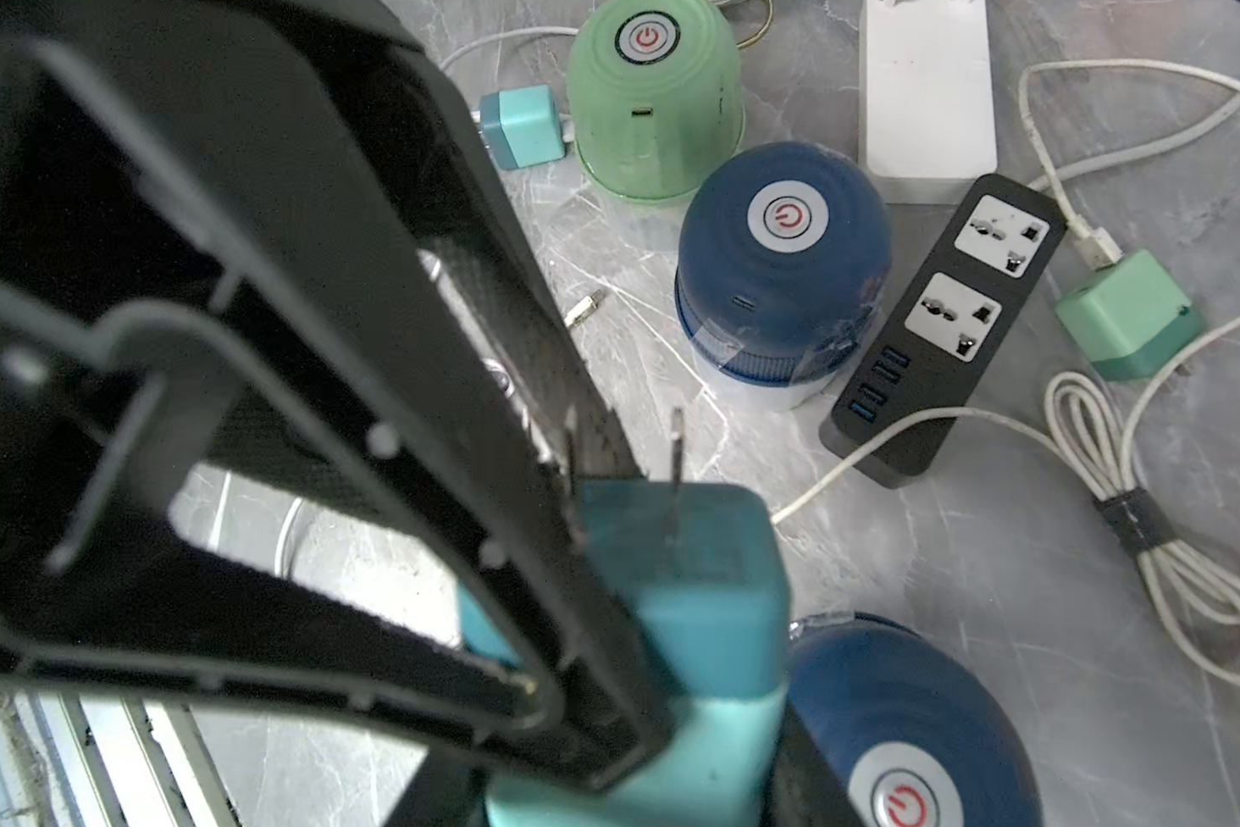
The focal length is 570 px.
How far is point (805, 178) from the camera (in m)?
0.222
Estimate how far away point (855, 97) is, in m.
0.363
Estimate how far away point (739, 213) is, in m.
0.223
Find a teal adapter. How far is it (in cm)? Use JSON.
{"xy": [1130, 318], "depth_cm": 26.6}
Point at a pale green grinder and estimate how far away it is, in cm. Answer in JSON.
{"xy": [655, 74], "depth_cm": 25.3}
